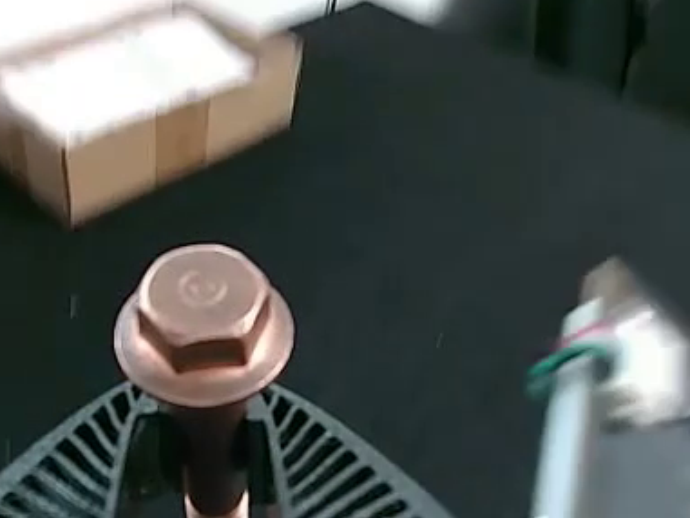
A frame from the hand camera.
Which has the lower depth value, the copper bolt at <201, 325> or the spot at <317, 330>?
the copper bolt at <201, 325>
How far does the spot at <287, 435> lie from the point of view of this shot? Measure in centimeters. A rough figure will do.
~11cm
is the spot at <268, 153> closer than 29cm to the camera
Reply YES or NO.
NO
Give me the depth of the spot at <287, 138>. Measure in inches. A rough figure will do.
~27in
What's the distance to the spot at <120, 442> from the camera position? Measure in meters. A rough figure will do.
~0.11m
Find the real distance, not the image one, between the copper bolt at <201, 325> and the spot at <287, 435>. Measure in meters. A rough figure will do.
~0.02m
